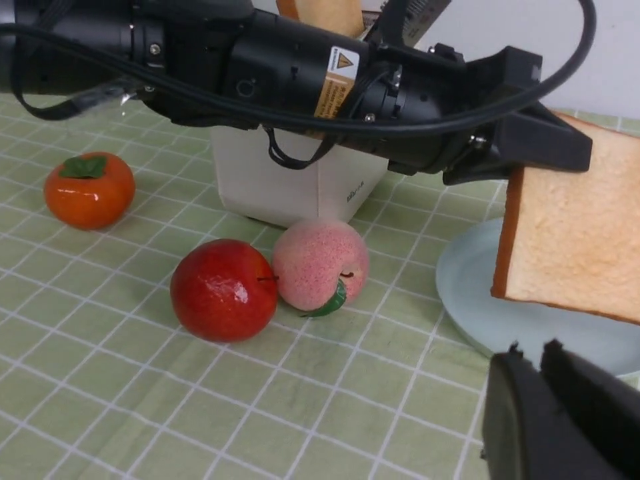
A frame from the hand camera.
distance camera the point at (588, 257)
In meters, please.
The depth is 0.353 m.
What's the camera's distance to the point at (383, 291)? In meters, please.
About 0.521 m from the camera.
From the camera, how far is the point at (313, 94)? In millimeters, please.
It's 309 mm away.
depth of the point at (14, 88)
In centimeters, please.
It's 27.0 cm away.
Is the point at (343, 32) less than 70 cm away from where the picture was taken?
Yes.
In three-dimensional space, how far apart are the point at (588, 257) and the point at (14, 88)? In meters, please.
Around 0.312 m, point to point.
